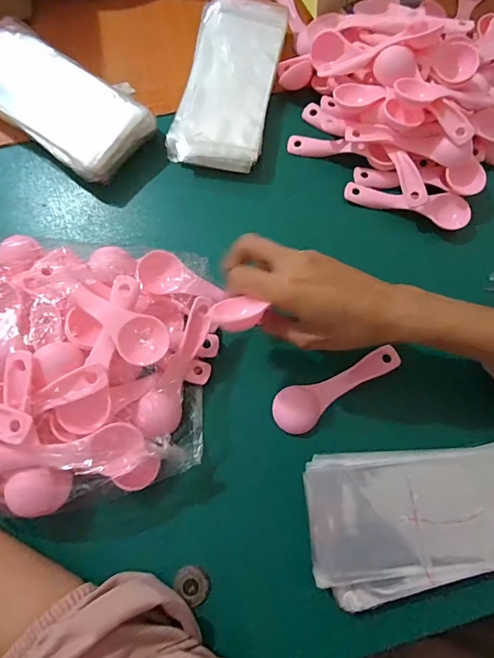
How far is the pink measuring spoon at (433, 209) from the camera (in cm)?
39.7
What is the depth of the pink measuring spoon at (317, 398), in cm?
34.9
